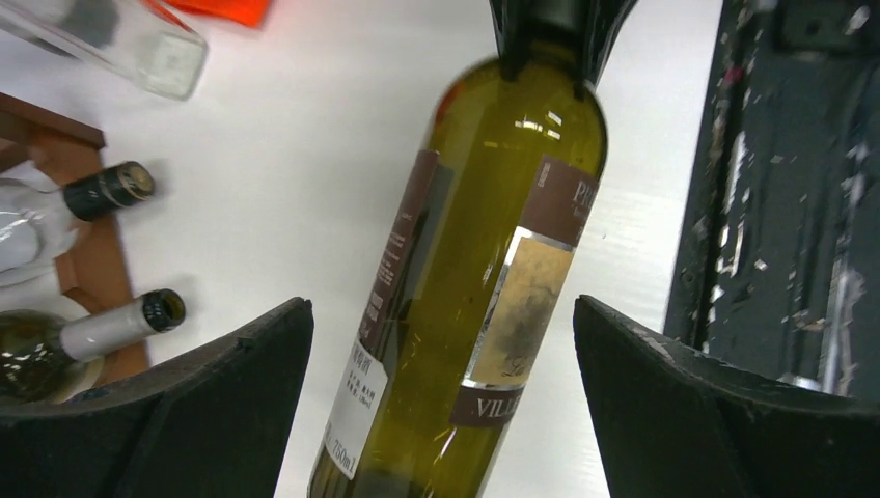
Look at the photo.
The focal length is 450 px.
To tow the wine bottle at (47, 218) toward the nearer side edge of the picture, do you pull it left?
yes

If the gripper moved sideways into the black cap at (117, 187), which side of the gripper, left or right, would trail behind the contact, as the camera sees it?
right

